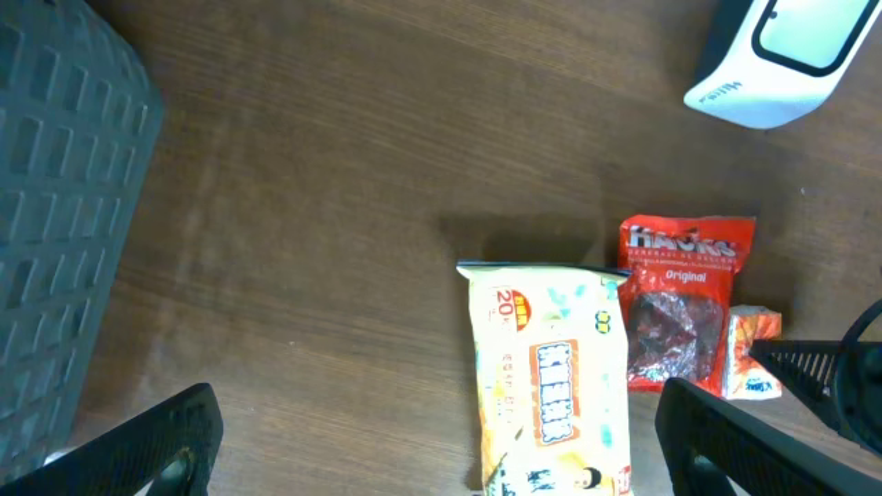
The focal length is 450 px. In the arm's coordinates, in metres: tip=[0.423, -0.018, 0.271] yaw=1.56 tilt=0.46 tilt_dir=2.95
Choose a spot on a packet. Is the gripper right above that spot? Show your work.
Packet: pixel (543, 307)
Going straight down, the gripper lands at: (410, 286)
Error right in the image ~ 0.100 m
Error up in the image ~ -0.012 m
Image right, in the arm's axes = (cos(yaw), sin(yaw)) = (cos(1.56), sin(1.56)) = (0.011, 1.000)
Image up, in the arm's axes = (-sin(yaw), cos(yaw)) = (-1.000, 0.011)
Move = error right * image right + error up * image up = 0.100 * (0.011, 1.000) + (-0.012) * (-1.000, 0.011) = (0.013, 0.100) m
Goal = tip + move = (0.423, -0.018) + (0.013, 0.100) = (0.436, 0.082) m
Distance to move = sqrt(0.013**2 + 0.100**2) = 0.101 m
Lined up (within 0.02 m)? 0.101 >= 0.02, so no
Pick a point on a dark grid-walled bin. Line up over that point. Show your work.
Dark grid-walled bin: pixel (80, 105)
Going straight down, the gripper lands at: (410, 286)
Error right in the image ~ -0.180 m
Error up in the image ~ 0.107 m
Image right, in the arm's axes = (cos(yaw), sin(yaw)) = (cos(1.56), sin(1.56)) = (0.011, 1.000)
Image up, in the arm's axes = (-sin(yaw), cos(yaw)) = (-1.000, 0.011)
Move = error right * image right + error up * image up = -0.180 * (0.011, 1.000) + 0.107 * (-1.000, 0.011) = (-0.109, -0.179) m
Goal = tip + move = (0.423, -0.018) + (-0.109, -0.179) = (0.314, -0.197) m
Distance to move = sqrt((-0.109)**2 + (-0.179)**2) = 0.210 m
Lined up to begin with (within 0.02 m)? 0.210 >= 0.02, so no
